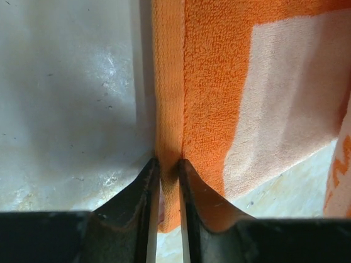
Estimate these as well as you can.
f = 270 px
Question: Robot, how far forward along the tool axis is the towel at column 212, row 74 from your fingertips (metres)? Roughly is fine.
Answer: 0.03

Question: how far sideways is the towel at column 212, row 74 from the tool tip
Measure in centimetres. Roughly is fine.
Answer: right 2

